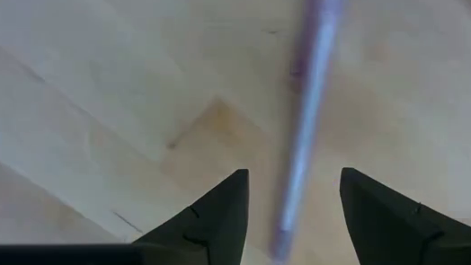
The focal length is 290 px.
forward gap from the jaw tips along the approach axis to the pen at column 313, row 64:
1.5 centimeters
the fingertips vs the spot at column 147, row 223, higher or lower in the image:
higher
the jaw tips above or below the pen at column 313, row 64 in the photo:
below
